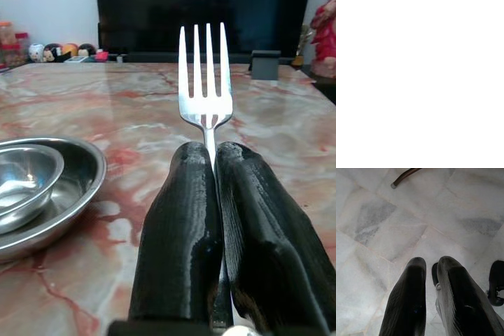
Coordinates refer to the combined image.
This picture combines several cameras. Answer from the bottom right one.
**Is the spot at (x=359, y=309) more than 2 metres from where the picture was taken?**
No.

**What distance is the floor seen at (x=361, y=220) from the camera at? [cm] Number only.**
71.6

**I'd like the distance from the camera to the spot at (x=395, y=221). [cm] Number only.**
69.4

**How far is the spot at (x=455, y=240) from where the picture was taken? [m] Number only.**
0.656

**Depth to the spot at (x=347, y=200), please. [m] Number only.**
0.733

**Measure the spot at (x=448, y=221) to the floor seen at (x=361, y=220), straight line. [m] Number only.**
0.431

